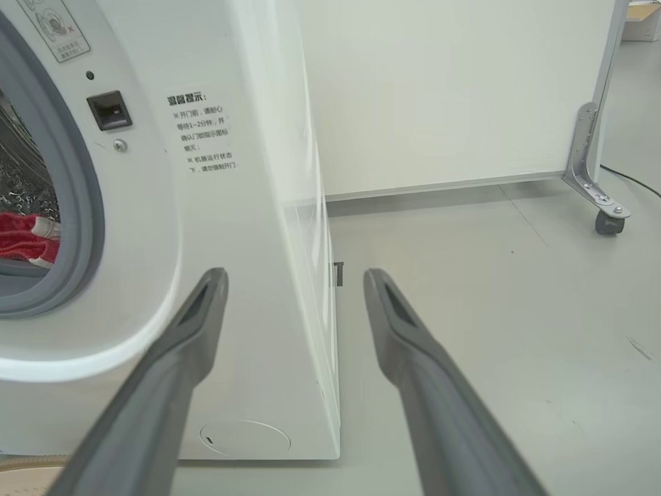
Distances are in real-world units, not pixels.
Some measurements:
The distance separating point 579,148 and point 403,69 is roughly 41.2 centimetres.
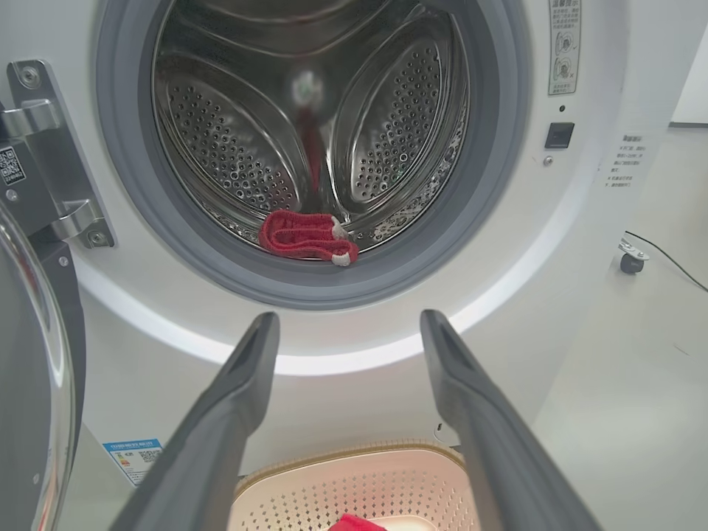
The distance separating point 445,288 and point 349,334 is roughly 10.6 centimetres.
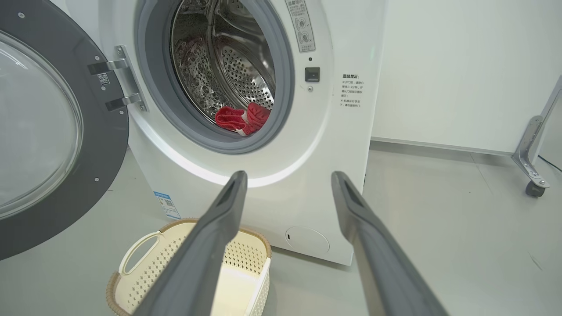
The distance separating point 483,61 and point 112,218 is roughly 129.8 centimetres.
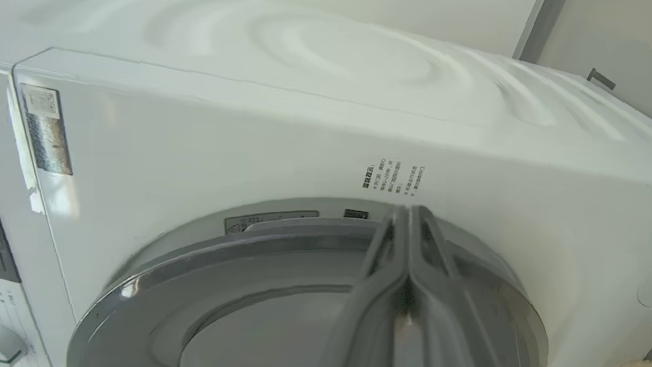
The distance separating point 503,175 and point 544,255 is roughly 9.4 centimetres.
